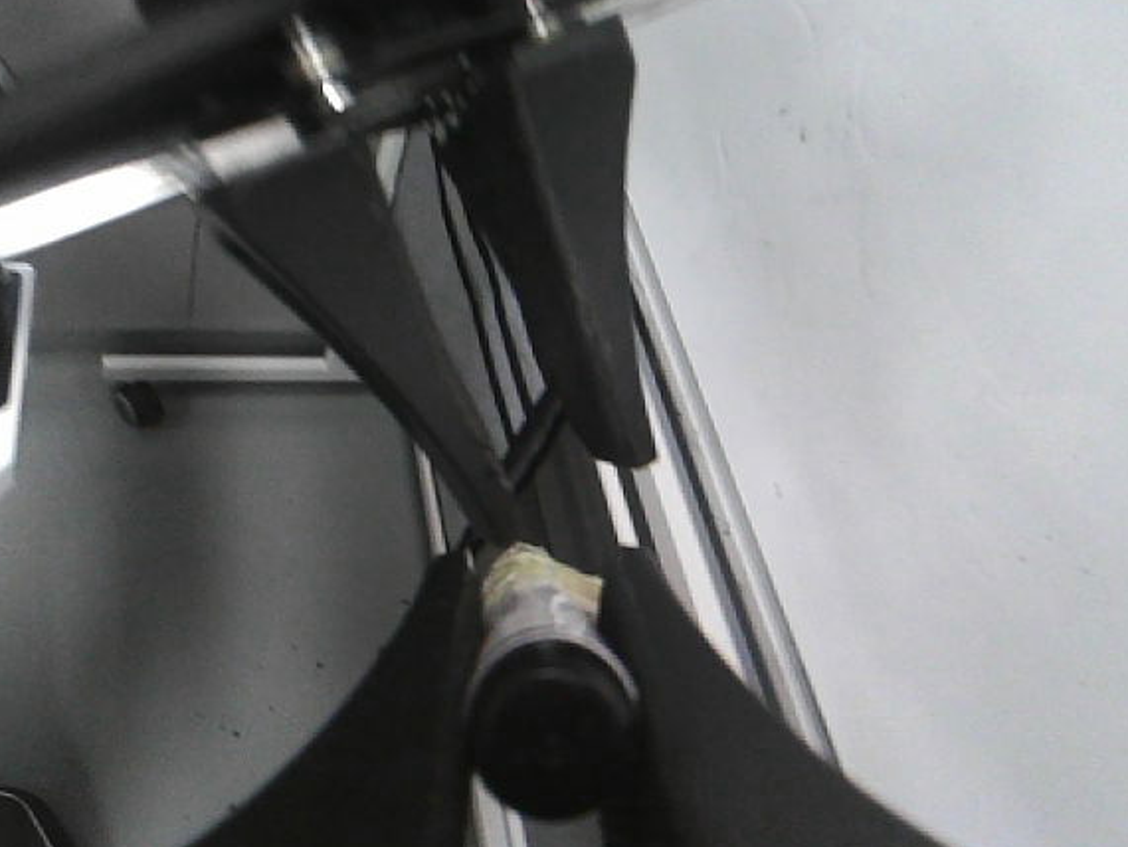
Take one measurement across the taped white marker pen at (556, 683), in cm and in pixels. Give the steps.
Physical size: about 1.4 cm
Endpoints: (471, 672), (638, 695)
Size in pixels = sqrt((638 - 471)^2 + (695 - 672)^2) = 169 px
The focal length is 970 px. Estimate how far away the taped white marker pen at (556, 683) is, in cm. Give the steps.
Depth = focal length * physical size / size in pixels = 970 * 1.4 / 169 = 8.0 cm
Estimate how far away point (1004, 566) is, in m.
0.29
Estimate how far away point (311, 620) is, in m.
1.17
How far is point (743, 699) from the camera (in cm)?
8.0
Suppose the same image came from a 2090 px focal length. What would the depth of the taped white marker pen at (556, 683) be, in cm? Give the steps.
Depth = focal length * physical size / size in pixels = 2090 * 1.4 / 169 = 17.3 cm
